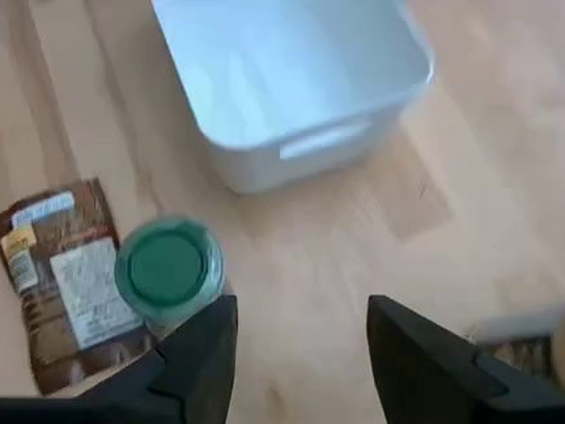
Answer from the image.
1. To place the flat dark brown packet near (69, 283) at the white plastic bin near (292, 72), would a person move it down or up in the picture?
up
2. In the image, is the green lid near (166, 266) down or up with respect to the white plastic bin near (292, 72)?
down
3. What depth direction, closer to the camera or farther from it, takes the white plastic bin near (292, 72) to the green lid near (166, 266)?
closer
4. For a robot that picked up the green lid near (166, 266), which way would it carry it to reach the flat dark brown packet near (69, 283), left or right in the frame?
left
5. Imagine the robot picked up the flat dark brown packet near (69, 283) and placed it at the green lid near (166, 266). Would it have moved the object closer to the camera or farther from the camera?
closer
6. In the wrist camera image, does the green lid near (166, 266) need to be moved right or left to be at the white plastic bin near (292, 72)?
right
